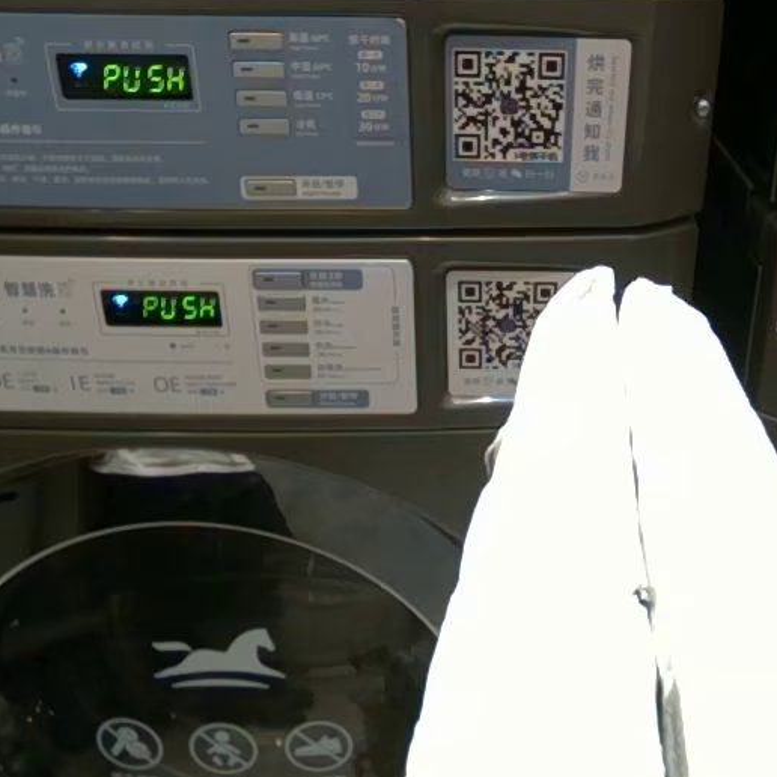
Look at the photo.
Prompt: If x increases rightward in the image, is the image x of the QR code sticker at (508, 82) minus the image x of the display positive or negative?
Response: positive

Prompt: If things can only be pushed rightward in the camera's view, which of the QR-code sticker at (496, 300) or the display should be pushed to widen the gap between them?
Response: the QR-code sticker

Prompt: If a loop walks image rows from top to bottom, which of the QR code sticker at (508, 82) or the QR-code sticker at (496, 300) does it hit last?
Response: the QR-code sticker

